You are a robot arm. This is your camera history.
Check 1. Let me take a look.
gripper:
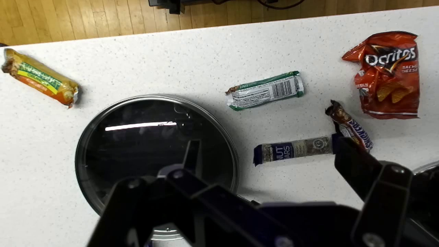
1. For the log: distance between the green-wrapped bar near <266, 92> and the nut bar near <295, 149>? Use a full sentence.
Going straight from the green-wrapped bar near <266, 92> to the nut bar near <295, 149> covers 123 millimeters.
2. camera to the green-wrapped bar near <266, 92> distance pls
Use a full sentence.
The camera is separated from the green-wrapped bar near <266, 92> by 423 millimeters.
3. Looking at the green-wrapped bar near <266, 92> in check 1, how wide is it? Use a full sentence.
Side to side, the width of the green-wrapped bar near <266, 92> in check 1 is about 40 millimeters.
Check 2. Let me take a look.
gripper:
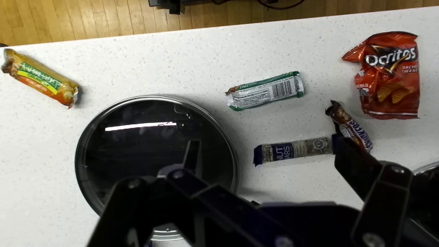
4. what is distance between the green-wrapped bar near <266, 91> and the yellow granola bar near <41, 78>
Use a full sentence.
The straight-line distance between the green-wrapped bar near <266, 91> and the yellow granola bar near <41, 78> is 371 millimeters.
